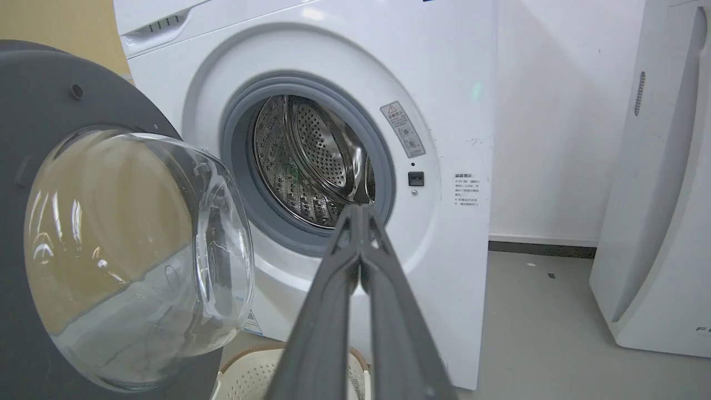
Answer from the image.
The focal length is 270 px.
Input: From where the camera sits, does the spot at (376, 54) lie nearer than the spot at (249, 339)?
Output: yes
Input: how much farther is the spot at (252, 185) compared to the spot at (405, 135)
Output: roughly 0.207m
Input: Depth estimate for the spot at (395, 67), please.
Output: roughly 0.325m
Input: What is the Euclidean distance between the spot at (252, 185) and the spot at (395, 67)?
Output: roughly 0.391m
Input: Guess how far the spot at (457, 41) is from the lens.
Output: roughly 0.292m
